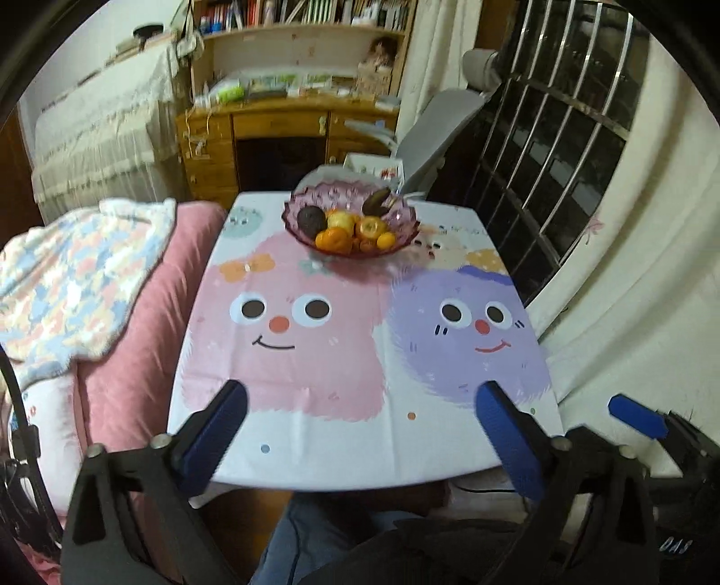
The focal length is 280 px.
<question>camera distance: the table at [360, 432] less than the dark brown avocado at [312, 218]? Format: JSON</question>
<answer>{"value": true}</answer>
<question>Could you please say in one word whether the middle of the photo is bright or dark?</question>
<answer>Bright</answer>
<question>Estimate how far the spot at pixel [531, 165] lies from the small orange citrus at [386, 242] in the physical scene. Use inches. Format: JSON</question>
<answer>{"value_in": 22.3}</answer>
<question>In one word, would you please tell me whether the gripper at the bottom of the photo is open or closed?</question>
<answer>Open</answer>
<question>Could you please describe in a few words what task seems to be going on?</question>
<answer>Possibly getting ready to handle fruit</answer>
